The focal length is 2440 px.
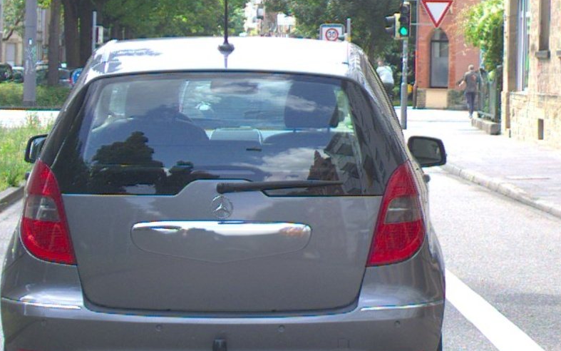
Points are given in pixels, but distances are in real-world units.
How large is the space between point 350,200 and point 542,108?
42.1 metres

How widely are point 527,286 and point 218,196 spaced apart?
27.5 ft

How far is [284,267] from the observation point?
9.08 m

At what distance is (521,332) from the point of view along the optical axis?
14002 mm

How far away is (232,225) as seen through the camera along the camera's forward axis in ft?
29.8

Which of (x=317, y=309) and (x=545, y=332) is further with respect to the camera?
(x=545, y=332)

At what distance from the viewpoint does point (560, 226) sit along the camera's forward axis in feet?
79.3

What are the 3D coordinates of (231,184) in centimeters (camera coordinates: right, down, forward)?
(-18, 3, 911)

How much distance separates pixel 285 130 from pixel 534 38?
146 ft

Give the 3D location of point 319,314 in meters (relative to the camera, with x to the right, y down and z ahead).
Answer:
(0.15, 0.51, 9.08)

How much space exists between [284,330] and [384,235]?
51 centimetres

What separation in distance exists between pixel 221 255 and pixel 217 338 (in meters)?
0.31

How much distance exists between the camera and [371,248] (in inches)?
359

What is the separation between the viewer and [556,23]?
48.7 meters

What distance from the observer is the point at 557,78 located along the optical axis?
48447mm

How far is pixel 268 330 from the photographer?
29.9ft

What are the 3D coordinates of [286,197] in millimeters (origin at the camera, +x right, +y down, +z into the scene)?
(20, 80, 9097)

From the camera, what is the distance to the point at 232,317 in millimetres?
9081

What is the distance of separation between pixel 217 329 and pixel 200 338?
0.24ft
